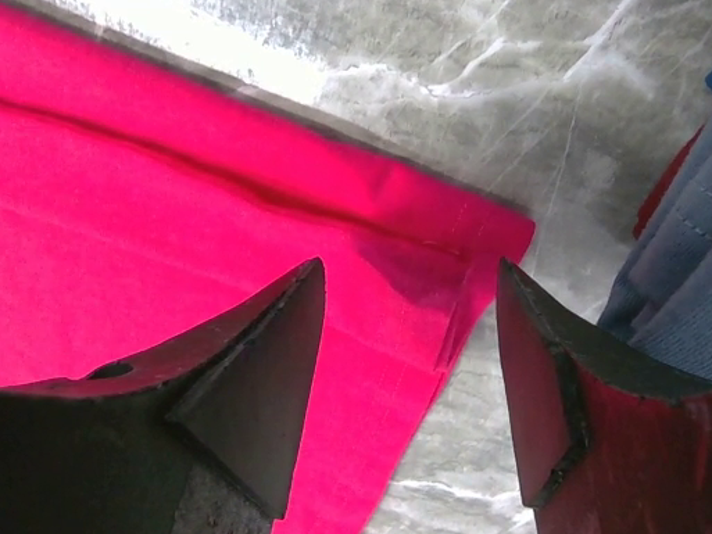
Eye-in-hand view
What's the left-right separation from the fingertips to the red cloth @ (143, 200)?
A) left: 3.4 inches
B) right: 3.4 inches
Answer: A)
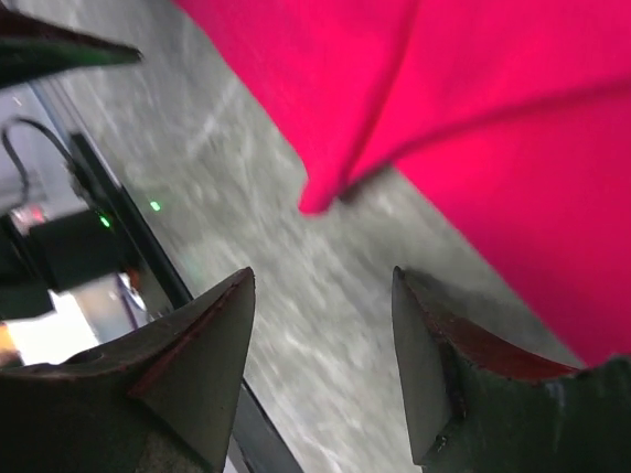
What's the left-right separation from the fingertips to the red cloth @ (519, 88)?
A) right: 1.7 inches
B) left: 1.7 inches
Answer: A)
